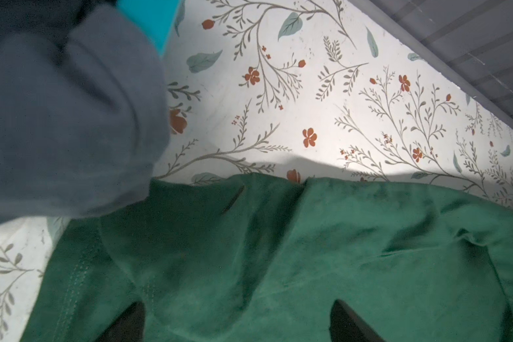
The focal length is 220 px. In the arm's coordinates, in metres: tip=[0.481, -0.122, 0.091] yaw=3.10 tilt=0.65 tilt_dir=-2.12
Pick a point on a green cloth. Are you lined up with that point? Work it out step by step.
Green cloth: at (239, 256)
Where the gripper would land if it went straight down: (212, 287)
Error right in the image: about 0.020 m
Error up in the image: about 0.013 m
Image right, in the arm's axes = (cos(yaw), sin(yaw)) = (cos(3.10), sin(3.10)) = (-0.999, 0.042)
Image up, in the arm's axes = (-sin(yaw), cos(yaw)) = (-0.042, -0.999)
Move = error right * image right + error up * image up = 0.020 * (-0.999, 0.042) + 0.013 * (-0.042, -0.999) = (-0.021, -0.012) m
New position = tip + move = (0.481, -0.122) + (-0.021, -0.012) = (0.460, -0.134) m
Length of the move = sqrt((-0.021)^2 + (-0.012)^2) = 0.024 m
Lined up (within 0.02 m)? 0.024 >= 0.02, so no
